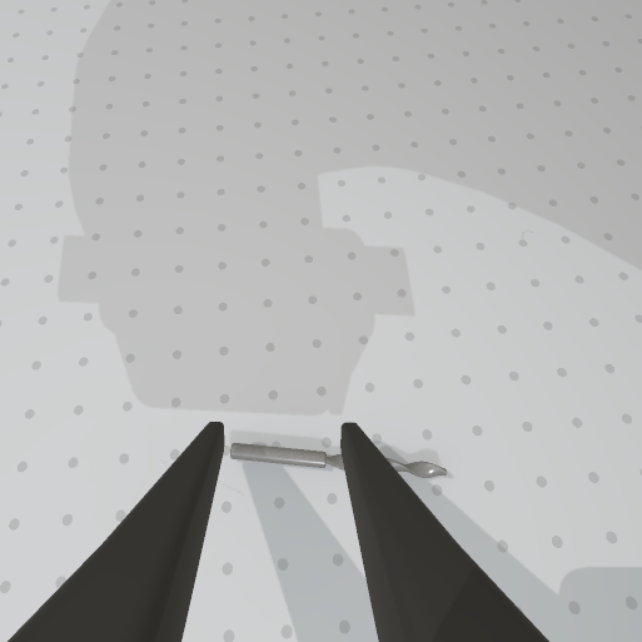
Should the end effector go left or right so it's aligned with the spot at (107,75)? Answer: Should be left.
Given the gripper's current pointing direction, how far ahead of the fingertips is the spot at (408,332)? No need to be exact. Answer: About 2 centimeters, forward only.
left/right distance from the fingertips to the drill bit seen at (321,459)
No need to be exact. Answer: Just about 1 centimeter to the right.
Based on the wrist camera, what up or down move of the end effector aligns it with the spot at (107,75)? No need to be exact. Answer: 10 centimeters up in the tool frame.
